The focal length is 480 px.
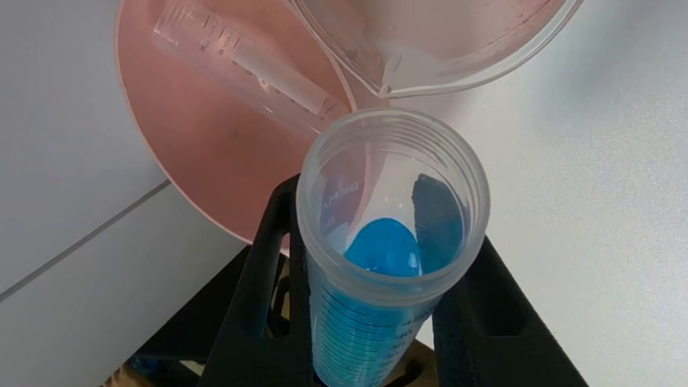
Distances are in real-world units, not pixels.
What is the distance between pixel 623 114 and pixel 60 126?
321mm

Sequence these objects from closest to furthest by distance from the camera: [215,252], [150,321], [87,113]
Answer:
[87,113] → [150,321] → [215,252]

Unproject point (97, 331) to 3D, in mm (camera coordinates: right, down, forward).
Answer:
(-276, 154, 514)

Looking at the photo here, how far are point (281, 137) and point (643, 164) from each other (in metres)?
0.191

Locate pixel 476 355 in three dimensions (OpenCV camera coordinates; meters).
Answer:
(0.021, 0.025, 0.074)

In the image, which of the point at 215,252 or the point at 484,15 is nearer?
the point at 484,15

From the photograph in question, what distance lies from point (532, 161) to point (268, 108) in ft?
0.449

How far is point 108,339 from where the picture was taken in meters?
0.560

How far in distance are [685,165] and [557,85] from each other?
0.062 meters

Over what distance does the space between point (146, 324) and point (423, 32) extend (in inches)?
23.60

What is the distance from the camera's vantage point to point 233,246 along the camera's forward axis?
0.827 m

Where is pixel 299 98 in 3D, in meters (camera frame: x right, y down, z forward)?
(-0.023, -0.048, 0.239)

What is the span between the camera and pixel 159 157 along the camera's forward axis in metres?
0.270

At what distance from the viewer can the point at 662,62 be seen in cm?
19.0

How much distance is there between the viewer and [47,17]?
261 mm

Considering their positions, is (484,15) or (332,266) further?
(484,15)

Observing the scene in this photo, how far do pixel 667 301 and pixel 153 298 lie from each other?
0.566 m

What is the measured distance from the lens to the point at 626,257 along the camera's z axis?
24.2cm

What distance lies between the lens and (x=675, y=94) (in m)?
0.194

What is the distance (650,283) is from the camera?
243 millimetres

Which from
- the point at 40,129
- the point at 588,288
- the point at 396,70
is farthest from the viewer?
the point at 40,129

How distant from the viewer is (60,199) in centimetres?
33.6

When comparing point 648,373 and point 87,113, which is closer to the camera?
point 648,373
